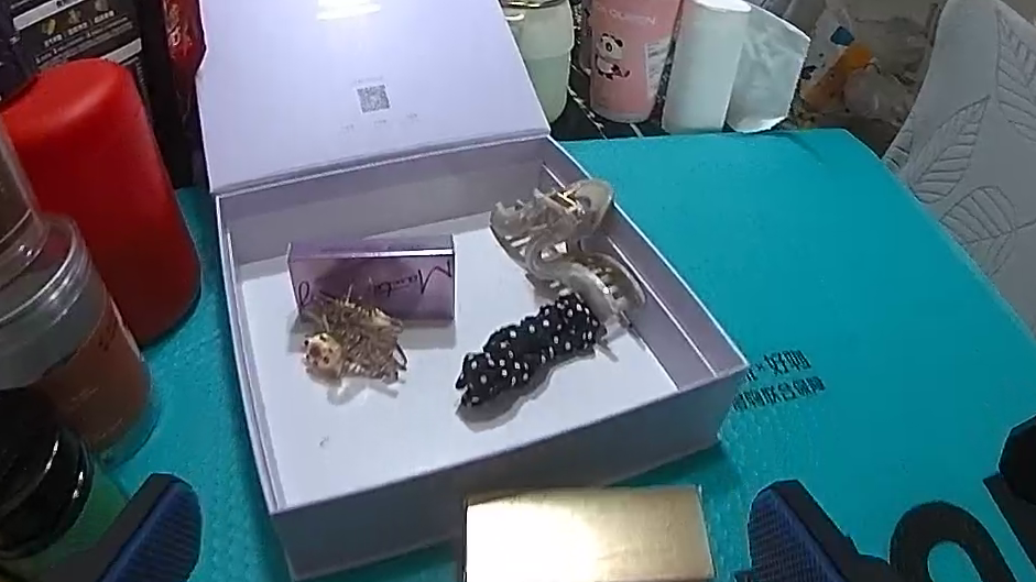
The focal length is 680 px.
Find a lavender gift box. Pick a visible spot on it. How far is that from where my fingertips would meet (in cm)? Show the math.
Where the fingertips would meet: pixel (467, 463), depth ≈ 13.1 cm
Lavender gift box: pixel (401, 274), depth ≈ 36.2 cm
Forward = object depth - fingertip depth = 36.2 - 13.1 = 23.1 cm
Right of the fingertips ≈ -3.6 cm
Down from the fingertips ≈ -4.2 cm
Straight-line distance = √(forward² + right² + down²) = √(23.1² + (-3.6)² + (-4.2)²) = 23.8 cm
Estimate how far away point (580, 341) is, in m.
0.367
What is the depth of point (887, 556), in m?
0.274
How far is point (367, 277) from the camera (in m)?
0.358
